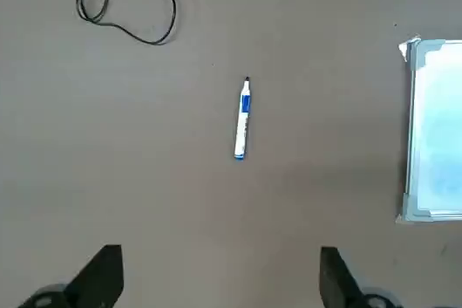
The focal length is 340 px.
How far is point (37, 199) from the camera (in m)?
0.60
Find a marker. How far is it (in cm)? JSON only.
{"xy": [244, 97], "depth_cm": 55.4}
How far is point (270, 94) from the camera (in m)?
0.56
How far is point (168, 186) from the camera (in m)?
0.59
